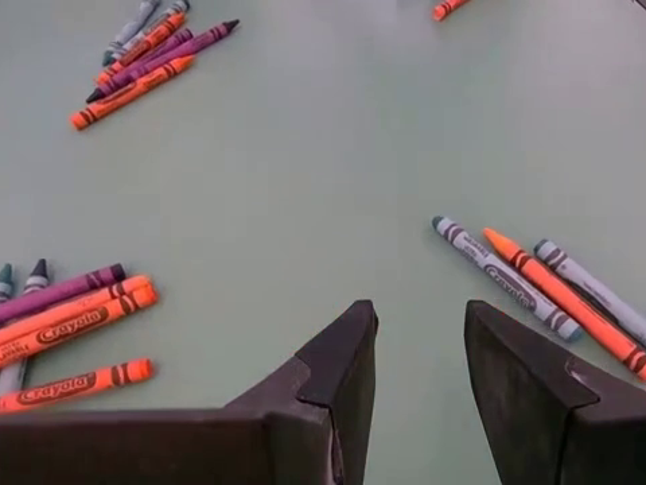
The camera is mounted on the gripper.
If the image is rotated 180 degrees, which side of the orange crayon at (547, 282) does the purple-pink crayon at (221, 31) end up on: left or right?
right
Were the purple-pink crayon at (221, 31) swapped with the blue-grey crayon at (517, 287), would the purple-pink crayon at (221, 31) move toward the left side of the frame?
no
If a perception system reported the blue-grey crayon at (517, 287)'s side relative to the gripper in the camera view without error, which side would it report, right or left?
right
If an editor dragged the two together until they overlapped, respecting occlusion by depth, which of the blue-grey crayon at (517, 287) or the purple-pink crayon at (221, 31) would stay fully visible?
the blue-grey crayon
